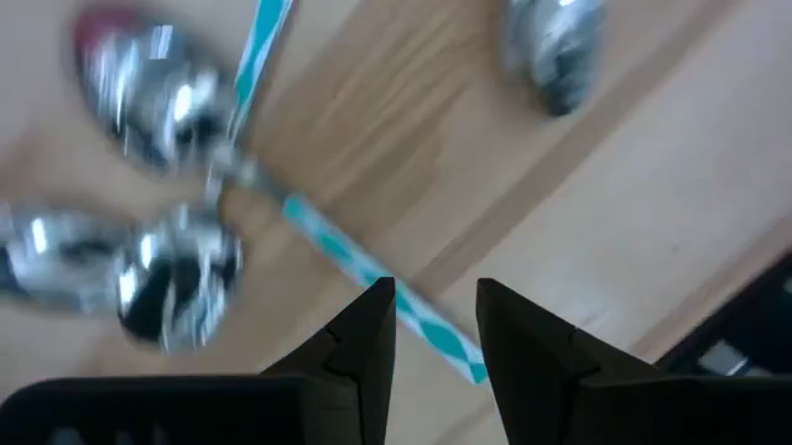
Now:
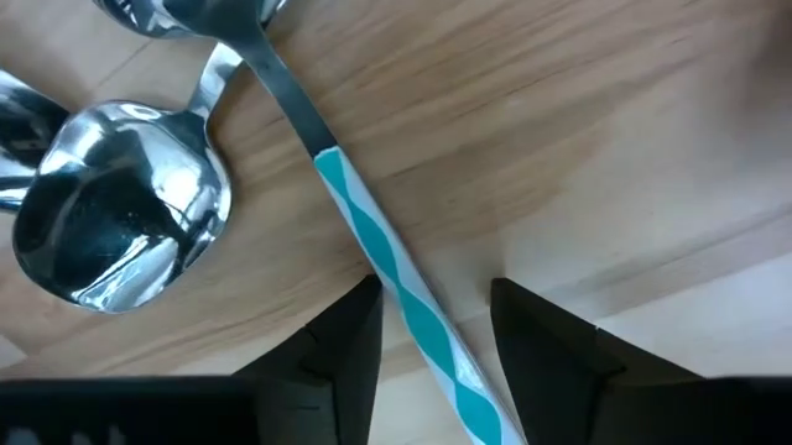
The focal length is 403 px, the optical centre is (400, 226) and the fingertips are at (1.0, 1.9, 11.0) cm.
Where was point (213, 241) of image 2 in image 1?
[241, 282]
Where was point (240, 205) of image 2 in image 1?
[249, 256]
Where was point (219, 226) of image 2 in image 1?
[240, 273]
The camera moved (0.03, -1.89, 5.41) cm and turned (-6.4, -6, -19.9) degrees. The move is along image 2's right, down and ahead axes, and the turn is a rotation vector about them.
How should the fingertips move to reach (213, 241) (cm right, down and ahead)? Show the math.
Same point in image 1: (241, 282)
Lens distortion: small
Corrected for the turn = (241, 282) rotated by (6.4, 6, 19.9) degrees = (286, 188)
Disparity in x = 286 - 213 = 73 px
Pixels from centre = 286 - 400 = -114 px
Depth = (focal length × move right - pixels from centre × move ahead) / disparity = (403 × 0.03 - (-114) × 5.41) / 73 = (12.09 - (-616.74)) / 73 = 628.83 / 73 = 8.6 cm
Right of the camera = (x - centre x) × depth / focal length = (213 - 400) × 8.6 / 403 = -4.0 cm
Down from the camera = (y - centre y) × depth / focal length = (241 - 226) × 8.6 / 403 = 0.3 cm
From the fingertips = (right, down, depth) - fingertips = (-4.0, 0.3, 8.6) - (1.0, 1.9, 11.0) = (-5.0, -1.6, -2.4) cm
Would closing now pinch that exact spot? no
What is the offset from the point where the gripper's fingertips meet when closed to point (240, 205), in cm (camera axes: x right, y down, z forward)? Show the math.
Same point in image 1: (249, 256)
Lens distortion: small
Corrected for the turn = (249, 256) rotated by (6.4, 6, 19.9) degrees = (301, 167)
Disparity in x = 301 - 240 = 61 px
Pixels from centre = 301 - 400 = -99 px
Depth = (focal length × move right - pixels from centre × move ahead) / disparity = (403 × 0.03 - (-99) × 5.41) / 61 = (12.09 - (-535.59)) / 61 = 547.68 / 61 = 9.0 cm
Right of the camera = (x - centre x) × depth / focal length = (240 - 400) × 9.0 / 403 = -3.6 cm
Down from the camera = (y - centre y) × depth / focal length = (205 - 226) × 9.0 / 403 = -0.5 cm
From the fingertips = (right, down, depth) - fingertips = (-3.6, -0.5, 9.0) - (1.0, 1.9, 11.0) = (-4.6, -2.4, -2.0) cm
Would closing now pinch that exact spot? no
